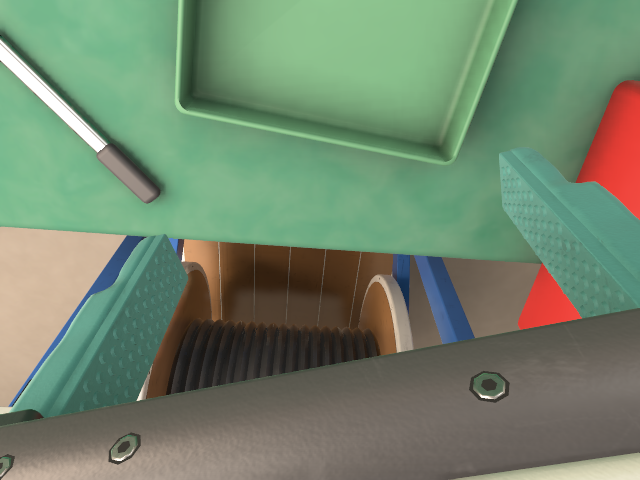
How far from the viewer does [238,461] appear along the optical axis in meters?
0.057

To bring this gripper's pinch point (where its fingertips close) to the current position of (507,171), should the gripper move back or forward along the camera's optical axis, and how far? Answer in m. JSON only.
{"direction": "back", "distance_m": 0.021}

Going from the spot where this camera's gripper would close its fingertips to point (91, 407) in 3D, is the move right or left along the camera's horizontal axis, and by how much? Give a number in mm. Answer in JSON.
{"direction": "left", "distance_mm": 55}

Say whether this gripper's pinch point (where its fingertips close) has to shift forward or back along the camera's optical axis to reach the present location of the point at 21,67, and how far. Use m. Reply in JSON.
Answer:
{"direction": "forward", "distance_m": 0.164}

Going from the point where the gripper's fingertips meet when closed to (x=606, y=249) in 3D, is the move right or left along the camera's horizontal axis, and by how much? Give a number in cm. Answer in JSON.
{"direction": "right", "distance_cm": 5.4}

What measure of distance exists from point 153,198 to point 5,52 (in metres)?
0.137

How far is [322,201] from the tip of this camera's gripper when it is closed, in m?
0.230

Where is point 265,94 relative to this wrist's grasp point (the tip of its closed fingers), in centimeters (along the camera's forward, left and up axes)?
(17.8, 4.3, 9.9)

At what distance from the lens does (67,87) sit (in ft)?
1.089

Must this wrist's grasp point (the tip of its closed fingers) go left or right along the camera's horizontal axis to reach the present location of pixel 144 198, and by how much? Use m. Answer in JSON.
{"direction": "left", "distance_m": 0.146}

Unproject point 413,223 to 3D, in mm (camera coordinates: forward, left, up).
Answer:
(393, -81, 14)

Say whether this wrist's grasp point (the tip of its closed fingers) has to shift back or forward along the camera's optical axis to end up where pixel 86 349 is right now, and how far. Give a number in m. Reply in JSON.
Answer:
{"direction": "back", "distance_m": 0.043}

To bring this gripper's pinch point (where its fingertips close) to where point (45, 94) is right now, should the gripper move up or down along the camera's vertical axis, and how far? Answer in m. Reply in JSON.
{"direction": "up", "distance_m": 0.098}

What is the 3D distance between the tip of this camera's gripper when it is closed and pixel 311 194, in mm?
228

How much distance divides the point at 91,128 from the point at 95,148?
15mm

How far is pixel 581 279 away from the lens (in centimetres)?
9.7

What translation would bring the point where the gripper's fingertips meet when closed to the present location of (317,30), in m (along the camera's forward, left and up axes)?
(0.156, 0.005, 0.136)

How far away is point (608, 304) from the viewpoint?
0.290 ft

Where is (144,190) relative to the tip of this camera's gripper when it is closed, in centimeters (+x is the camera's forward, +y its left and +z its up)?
(21.1, 14.4, 3.3)
